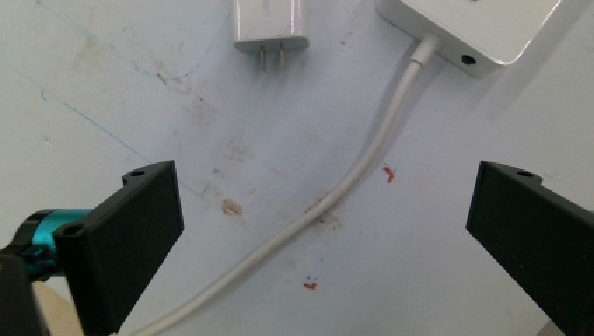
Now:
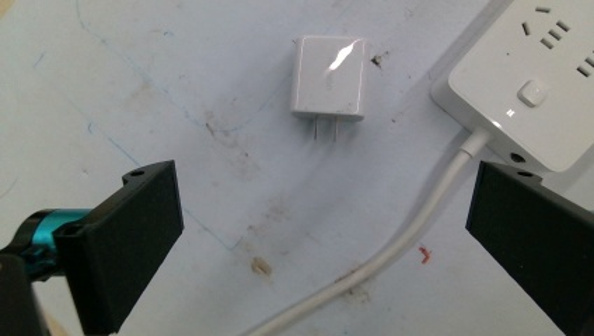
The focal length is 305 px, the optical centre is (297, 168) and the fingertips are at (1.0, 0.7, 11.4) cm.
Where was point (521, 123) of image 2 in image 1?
[467, 19]
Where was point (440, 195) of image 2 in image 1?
[396, 110]
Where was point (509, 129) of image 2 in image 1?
[456, 29]
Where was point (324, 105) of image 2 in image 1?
[264, 31]
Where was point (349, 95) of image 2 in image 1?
[287, 17]
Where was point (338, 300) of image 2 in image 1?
[310, 229]
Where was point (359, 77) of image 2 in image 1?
out of view
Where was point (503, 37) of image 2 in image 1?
out of view
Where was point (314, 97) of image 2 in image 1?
[253, 24]
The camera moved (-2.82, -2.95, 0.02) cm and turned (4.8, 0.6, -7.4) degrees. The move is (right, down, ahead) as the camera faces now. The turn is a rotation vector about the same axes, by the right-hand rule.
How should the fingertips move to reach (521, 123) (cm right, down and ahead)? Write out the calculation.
In image 1: (467, 19)
Lens distortion: small
Corrected for the turn = (467, 19) rotated by (-4.8, -0.6, 7.4) degrees = (473, 72)
Disparity in y = 72 - 123 = -51 px
Pixels from centre = 72 - 168 = -96 px
Depth = (focal length × move down - pixels from centre × move ahead) / disparity = (305 × (-2.95) - (-96) × 0.02) / (-51) = (-899.75 - (-1.92)) / (-51) = -897.83 / (-51) = 17.6 cm
Right of the camera ≈ 13.1 cm
Down from the camera ≈ -2.6 cm
Offset = (right, down, depth) - fingertips = (13.1, -2.6, 17.6) - (1.0, 0.7, 11.4) = (12.1, -3.3, 6.2) cm
Would closing now pinch that exact spot? no
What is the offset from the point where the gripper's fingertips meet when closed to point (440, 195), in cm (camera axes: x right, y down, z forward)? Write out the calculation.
In image 1: (396, 110)
Lens distortion: small
Corrected for the turn = (396, 110) rotated by (-4.8, -0.6, 7.4) degrees = (396, 149)
Disparity in y = 149 - 195 = -46 px
Pixels from centre = 149 - 168 = -19 px
Depth = (focal length × move down - pixels from centre × move ahead) / disparity = (305 × (-2.95) - (-19) × 0.02) / (-46) = (-899.75 - (-0.38)) / (-46) = -899.37 / (-46) = 19.6 cm
Right of the camera = (x - centre x) × depth / focal length = (440 - 297) × 19.6 / 305 = 9.2 cm
Down from the camera = (y - centre y) × depth / focal length = (195 - 168) × 19.6 / 305 = 1.7 cm
Offset = (right, down, depth) - fingertips = (9.2, 1.7, 19.6) - (1.0, 0.7, 11.4) = (8.2, 1.0, 8.2) cm
Would closing now pinch that exact spot? no
